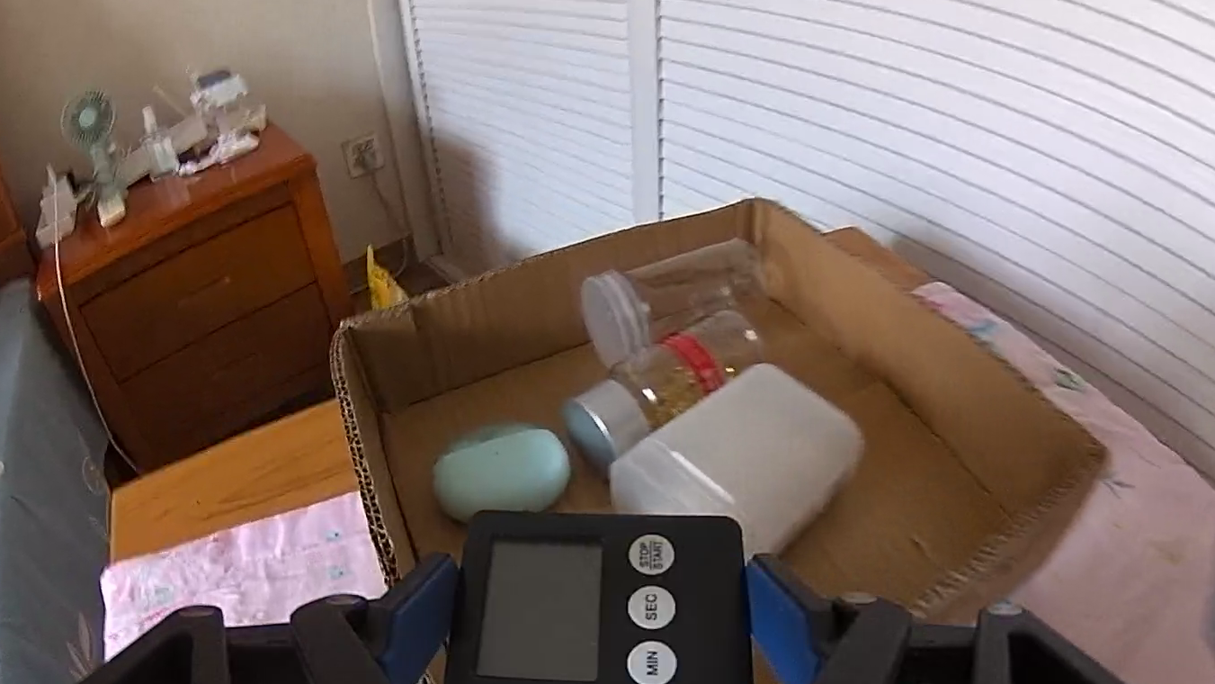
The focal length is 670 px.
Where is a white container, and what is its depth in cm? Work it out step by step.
Location: (763, 454)
Opposite edges: (683, 414), (800, 531)
Span in pixels = √((800 - 683)² + (531 - 414)²) = 165 px
Actual span ≈ 6.3 cm
Distance from the camera = focal length · actual span / span in pixels = 670 · 6.3 / 165 = 25.6 cm
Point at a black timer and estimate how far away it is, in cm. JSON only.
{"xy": [577, 613], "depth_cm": 14.2}
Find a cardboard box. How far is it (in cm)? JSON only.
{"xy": [972, 475], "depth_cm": 28.1}
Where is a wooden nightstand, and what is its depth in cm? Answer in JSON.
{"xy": [208, 304], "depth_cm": 89.5}
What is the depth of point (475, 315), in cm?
33.5
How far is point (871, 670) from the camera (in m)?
0.077
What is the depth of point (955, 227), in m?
0.505
